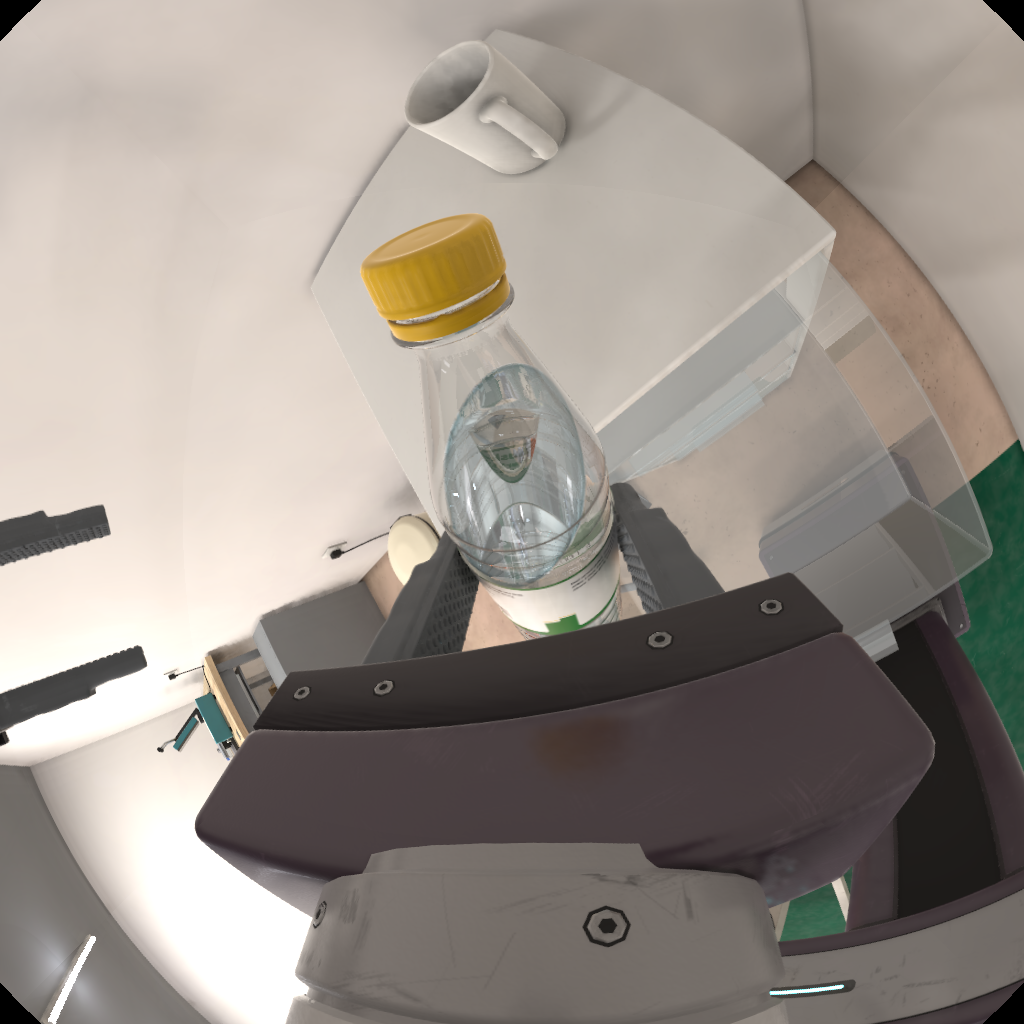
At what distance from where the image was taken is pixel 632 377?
249mm

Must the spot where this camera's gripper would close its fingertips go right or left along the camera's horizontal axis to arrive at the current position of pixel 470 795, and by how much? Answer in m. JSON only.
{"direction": "left", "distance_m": 0.019}

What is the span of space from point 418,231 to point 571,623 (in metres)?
0.15

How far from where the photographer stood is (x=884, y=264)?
61.1cm

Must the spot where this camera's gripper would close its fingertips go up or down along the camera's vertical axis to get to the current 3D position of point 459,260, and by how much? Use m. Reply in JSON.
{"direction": "up", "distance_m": 0.056}

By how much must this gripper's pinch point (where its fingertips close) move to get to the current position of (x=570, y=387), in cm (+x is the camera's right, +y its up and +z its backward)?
(2.7, 9.2, -9.1)

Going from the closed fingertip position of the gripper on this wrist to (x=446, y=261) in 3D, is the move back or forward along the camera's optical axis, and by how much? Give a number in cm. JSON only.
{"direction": "back", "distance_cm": 11.6}

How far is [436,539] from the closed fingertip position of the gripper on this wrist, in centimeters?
100.9

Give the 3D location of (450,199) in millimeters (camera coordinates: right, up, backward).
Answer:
(-54, 276, -296)

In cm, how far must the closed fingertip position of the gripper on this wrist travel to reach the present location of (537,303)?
18.1

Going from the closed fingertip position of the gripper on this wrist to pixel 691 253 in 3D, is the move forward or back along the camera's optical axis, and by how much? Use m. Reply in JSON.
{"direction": "forward", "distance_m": 0.021}

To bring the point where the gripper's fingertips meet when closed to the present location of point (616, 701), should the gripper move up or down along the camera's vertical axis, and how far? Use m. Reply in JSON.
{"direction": "down", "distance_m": 0.020}

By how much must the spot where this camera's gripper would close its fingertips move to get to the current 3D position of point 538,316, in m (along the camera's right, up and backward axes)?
(0.006, 0.147, -0.092)

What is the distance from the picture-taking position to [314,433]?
0.78 m

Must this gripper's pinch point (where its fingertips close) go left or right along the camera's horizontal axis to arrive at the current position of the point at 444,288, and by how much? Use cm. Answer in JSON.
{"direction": "left", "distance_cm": 2.7}

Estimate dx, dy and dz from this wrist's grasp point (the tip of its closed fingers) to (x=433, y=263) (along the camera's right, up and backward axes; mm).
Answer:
(-28, 54, 116)

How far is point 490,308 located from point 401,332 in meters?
0.02

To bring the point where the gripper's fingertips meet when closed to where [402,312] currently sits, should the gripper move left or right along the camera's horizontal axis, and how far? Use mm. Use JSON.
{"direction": "left", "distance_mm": 36}

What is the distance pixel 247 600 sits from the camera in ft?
4.48
